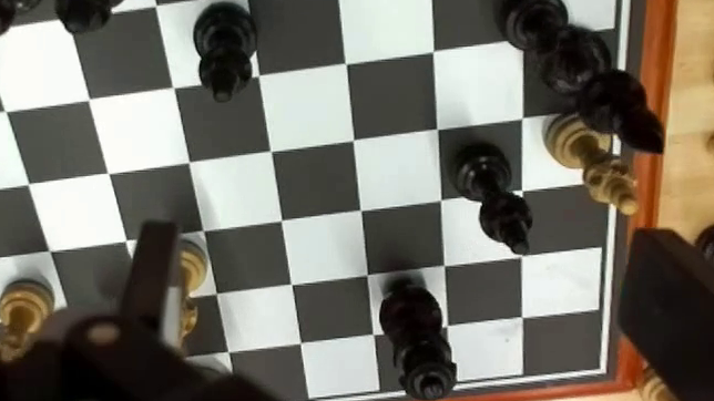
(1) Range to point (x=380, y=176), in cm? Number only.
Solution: 39.9
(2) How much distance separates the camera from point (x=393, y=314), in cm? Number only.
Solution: 41.4
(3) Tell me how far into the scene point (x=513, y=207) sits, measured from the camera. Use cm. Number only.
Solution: 35.9
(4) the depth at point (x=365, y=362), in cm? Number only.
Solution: 46.0
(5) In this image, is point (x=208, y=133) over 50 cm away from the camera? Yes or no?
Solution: no
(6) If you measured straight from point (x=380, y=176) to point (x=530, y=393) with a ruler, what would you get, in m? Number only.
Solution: 0.173
